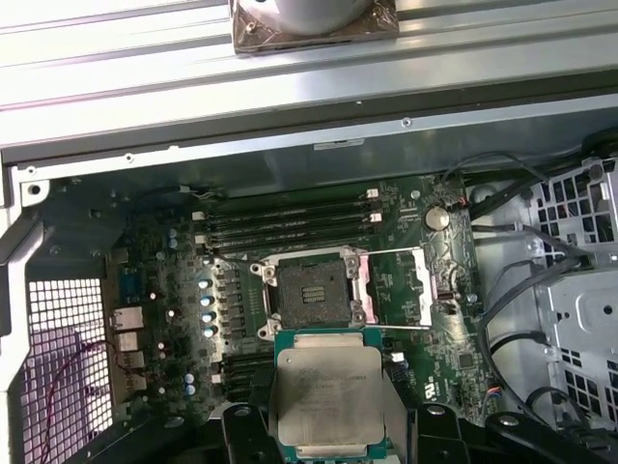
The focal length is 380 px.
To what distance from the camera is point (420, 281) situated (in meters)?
0.328

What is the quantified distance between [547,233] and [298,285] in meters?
0.218

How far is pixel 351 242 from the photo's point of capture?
331 millimetres

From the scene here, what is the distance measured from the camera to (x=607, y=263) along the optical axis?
26.0 cm

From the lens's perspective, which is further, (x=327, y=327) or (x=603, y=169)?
(x=327, y=327)

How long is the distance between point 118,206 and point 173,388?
15.9 cm

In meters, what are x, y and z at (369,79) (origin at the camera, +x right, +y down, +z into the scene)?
(0.059, -0.149, 0.363)

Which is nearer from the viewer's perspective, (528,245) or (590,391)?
(590,391)

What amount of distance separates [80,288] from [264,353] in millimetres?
149

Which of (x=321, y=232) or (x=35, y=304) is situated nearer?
(x=35, y=304)

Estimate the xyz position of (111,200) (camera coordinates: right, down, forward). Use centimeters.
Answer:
(-13.9, -2.5, 27.2)

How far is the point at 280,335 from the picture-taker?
0.528 ft

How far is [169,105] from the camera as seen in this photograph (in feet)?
1.205

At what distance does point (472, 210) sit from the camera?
0.341 metres

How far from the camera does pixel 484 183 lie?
0.349 meters

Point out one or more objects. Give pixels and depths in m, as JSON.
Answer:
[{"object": "cover", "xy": [400, 285], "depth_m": 0.329}, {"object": "socket", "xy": [309, 289], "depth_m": 0.327}, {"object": "green board", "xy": [443, 319], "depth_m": 0.326}]

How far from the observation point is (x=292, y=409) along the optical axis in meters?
0.154

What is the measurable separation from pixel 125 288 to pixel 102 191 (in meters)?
0.100
